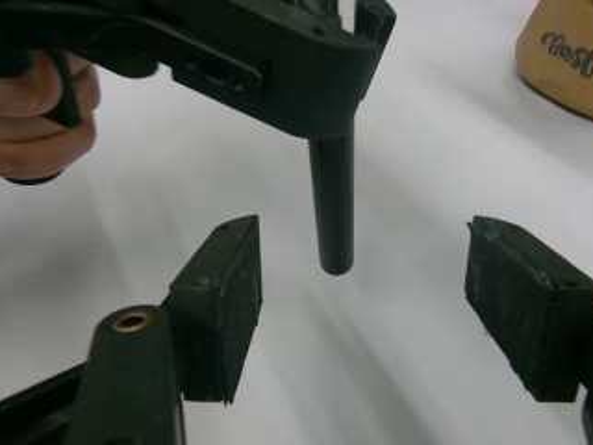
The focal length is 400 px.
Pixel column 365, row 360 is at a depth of 15.0 cm.
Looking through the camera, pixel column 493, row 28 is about 25.7 cm away.
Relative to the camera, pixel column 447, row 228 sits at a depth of 17.6 cm.
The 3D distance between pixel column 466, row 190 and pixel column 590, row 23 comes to 9.0 cm.
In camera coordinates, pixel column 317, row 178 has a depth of 10.4 cm.
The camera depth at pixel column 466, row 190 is 18.6 cm.
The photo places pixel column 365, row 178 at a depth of 20.3 cm.
